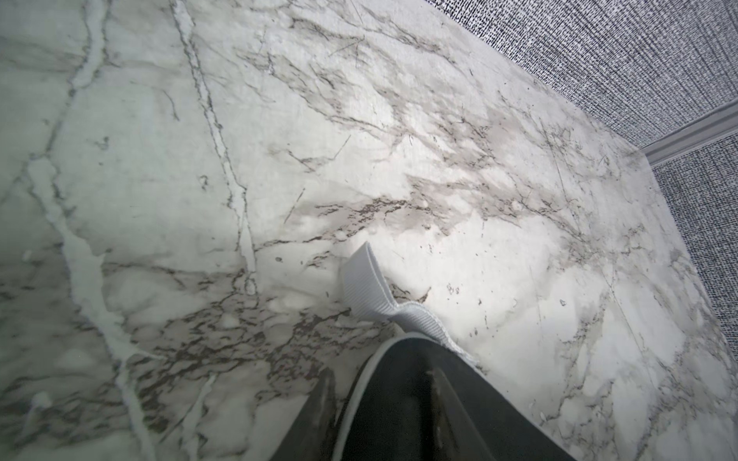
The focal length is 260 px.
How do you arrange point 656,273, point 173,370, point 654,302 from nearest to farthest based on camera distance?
1. point 173,370
2. point 654,302
3. point 656,273

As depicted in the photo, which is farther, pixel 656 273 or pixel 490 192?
pixel 656 273

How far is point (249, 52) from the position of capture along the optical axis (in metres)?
0.139

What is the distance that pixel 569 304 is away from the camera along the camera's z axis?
0.687 ft

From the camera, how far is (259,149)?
0.125m

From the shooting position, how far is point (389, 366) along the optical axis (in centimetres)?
8.5

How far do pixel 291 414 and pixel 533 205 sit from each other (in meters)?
0.239

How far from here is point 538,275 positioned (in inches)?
7.92

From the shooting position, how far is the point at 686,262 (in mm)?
404

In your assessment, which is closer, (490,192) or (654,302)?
(490,192)

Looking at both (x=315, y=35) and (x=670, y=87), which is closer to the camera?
(x=315, y=35)

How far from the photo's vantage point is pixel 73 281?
3.29 inches

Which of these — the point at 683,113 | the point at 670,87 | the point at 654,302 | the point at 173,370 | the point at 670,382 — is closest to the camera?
the point at 173,370

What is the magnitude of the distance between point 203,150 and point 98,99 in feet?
0.118

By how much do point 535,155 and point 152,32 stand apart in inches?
11.92

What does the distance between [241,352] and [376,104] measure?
0.151m

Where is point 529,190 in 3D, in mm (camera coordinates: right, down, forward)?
(148, -34, 236)

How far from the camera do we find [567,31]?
0.337 meters

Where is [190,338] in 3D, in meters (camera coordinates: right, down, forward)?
(-0.062, 0.035, 0.092)

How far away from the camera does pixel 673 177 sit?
0.515 m

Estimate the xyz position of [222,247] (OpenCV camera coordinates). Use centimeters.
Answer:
(-5.8, 0.7, 10.5)

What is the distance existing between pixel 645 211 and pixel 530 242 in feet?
1.127

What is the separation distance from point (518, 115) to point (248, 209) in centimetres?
28.5
